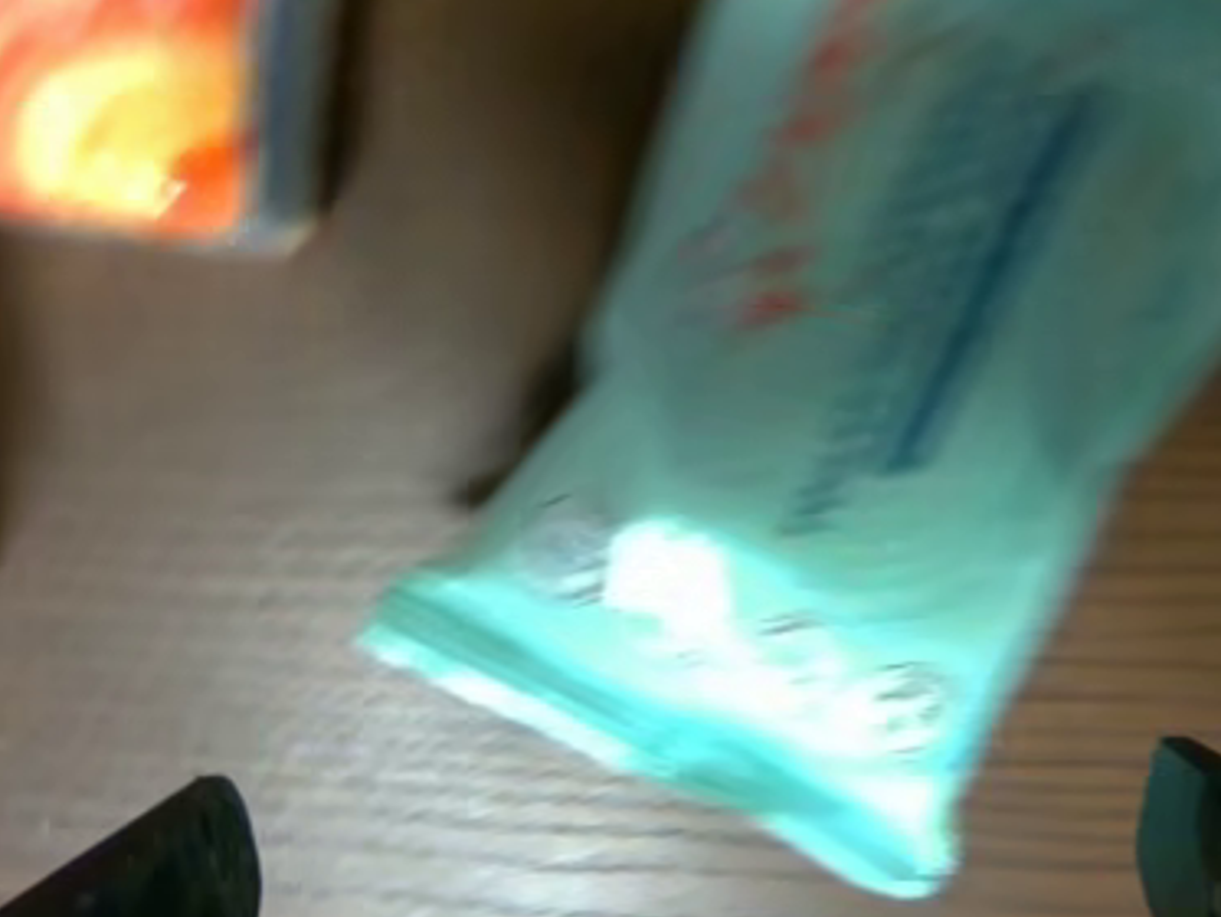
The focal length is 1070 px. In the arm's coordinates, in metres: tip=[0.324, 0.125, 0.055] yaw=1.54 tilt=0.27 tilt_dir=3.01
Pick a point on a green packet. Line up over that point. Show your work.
Green packet: at (1029, 129)
Going straight down, the gripper lands at: (657, 641)
Error right in the image ≈ 0.038 m
Error up in the image ≈ 0.067 m
Image right, in the arm's axes = (cos(yaw), sin(yaw)) = (cos(1.54), sin(1.54)) = (0.031, 1.000)
Image up, in the arm's axes = (-sin(yaw), cos(yaw)) = (-1.000, 0.031)
Move = error right · image right + error up · image up = 0.038 · (0.031, 1.000) + 0.067 · (-1.000, 0.031) = (-0.066, 0.040) m
Target = tip + move = (0.324, 0.125) + (-0.066, 0.040) = (0.258, 0.165) m
Length of the move = √((-0.066)² + 0.040²) = 0.077 m
Already lined up (within 0.02 m)? 0.077 ≥ 0.02, so no
